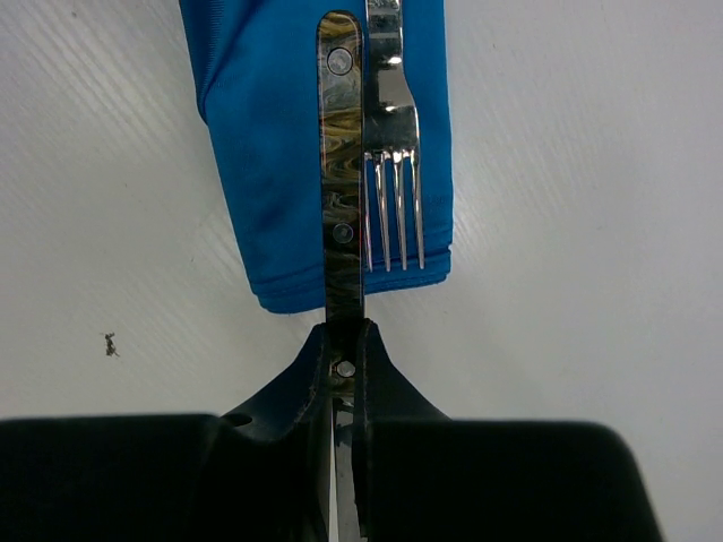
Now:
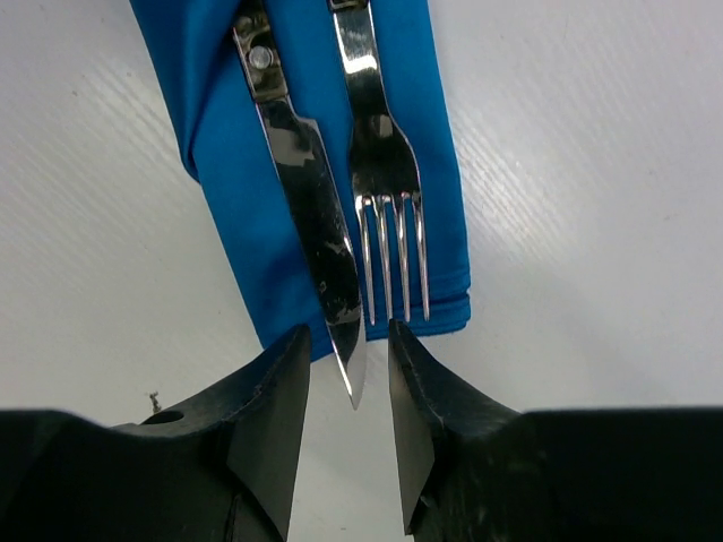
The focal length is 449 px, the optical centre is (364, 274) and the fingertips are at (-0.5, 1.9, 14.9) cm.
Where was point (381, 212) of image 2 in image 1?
[381, 168]
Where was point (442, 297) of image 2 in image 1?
[432, 249]
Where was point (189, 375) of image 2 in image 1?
[149, 317]
